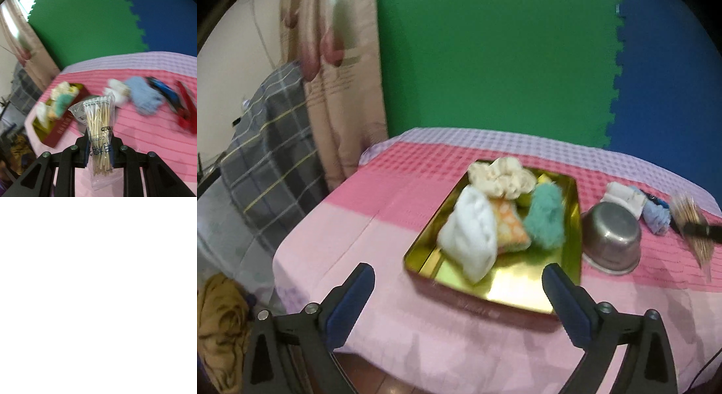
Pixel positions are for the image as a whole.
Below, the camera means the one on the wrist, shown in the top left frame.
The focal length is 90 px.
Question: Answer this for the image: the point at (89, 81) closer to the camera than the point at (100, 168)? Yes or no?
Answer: no

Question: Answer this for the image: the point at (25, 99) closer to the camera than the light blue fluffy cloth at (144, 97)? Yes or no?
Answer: no

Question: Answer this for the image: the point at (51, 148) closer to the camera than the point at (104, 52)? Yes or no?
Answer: yes

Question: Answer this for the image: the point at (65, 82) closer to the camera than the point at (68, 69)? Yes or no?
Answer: yes

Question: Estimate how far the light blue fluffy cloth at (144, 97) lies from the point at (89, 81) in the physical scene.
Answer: Roughly 26.6 cm in a straight line.

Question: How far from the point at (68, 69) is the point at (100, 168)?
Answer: approx 69.6 cm

